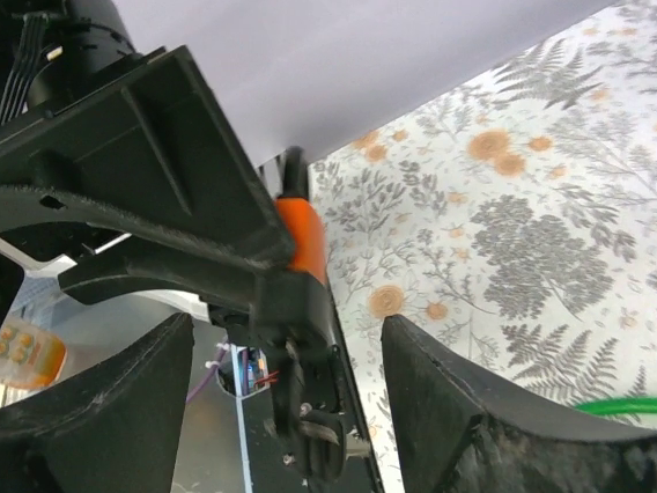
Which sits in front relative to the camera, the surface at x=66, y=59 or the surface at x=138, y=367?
surface at x=138, y=367
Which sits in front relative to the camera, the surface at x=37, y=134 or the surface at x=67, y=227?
surface at x=37, y=134
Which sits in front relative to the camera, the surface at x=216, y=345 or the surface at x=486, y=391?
surface at x=486, y=391
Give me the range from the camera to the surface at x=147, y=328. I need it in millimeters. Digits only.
677
